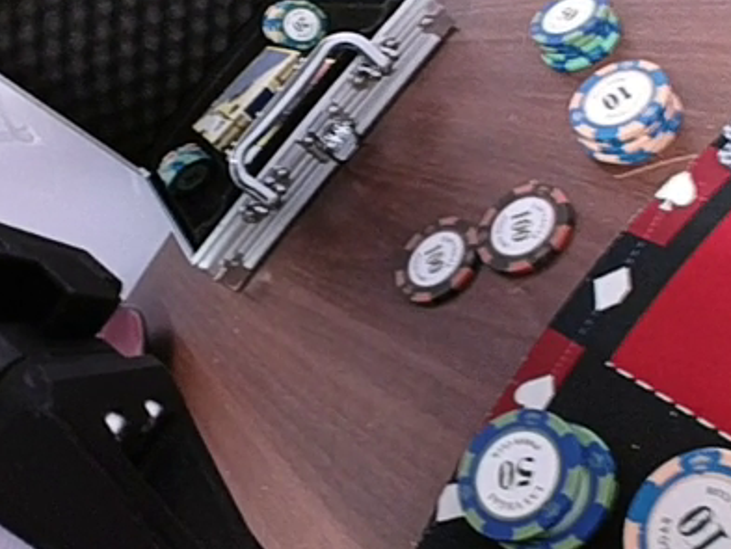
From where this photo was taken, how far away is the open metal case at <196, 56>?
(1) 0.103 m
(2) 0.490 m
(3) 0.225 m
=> 2
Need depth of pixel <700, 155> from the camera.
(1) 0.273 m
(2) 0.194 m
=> 2
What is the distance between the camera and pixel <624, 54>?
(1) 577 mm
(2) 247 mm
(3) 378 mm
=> 2
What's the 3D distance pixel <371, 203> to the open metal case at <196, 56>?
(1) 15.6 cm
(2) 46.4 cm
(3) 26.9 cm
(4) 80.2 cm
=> 3
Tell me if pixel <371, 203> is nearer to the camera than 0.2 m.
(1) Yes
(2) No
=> 2
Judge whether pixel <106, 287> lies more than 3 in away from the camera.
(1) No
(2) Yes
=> 2
